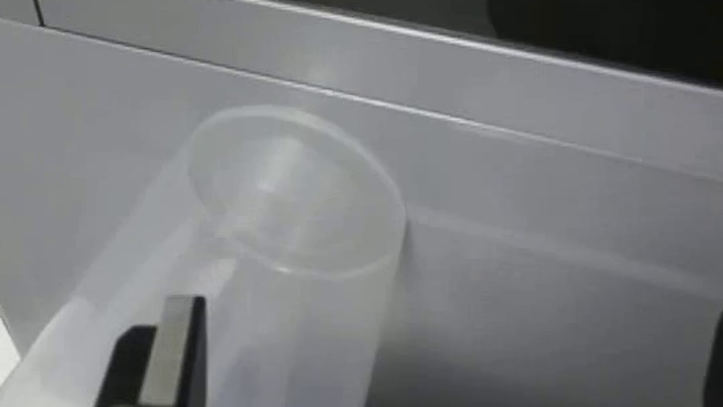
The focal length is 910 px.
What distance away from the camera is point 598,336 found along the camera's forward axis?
29.0 centimetres

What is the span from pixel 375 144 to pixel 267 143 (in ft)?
0.102

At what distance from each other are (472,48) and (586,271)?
80mm

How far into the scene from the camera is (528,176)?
9.79 inches

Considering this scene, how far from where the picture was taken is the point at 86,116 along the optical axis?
0.928 feet

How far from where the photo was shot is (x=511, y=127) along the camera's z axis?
0.782ft

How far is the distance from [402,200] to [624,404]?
0.358 ft

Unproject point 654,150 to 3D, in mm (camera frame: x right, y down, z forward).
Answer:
(69, -12, 231)

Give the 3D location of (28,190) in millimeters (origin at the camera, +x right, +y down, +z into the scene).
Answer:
(-122, -5, 323)

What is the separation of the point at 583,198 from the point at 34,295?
243 millimetres

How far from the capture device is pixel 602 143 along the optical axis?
0.768 ft

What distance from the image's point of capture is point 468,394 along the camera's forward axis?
0.334 meters

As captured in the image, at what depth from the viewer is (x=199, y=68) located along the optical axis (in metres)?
0.254

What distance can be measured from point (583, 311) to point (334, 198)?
8.3cm

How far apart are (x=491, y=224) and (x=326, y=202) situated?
0.047m

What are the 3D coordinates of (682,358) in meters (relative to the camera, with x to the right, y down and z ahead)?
(0.095, 0.047, 0.287)

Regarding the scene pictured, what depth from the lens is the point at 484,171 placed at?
251mm

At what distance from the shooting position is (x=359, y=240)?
0.268 m
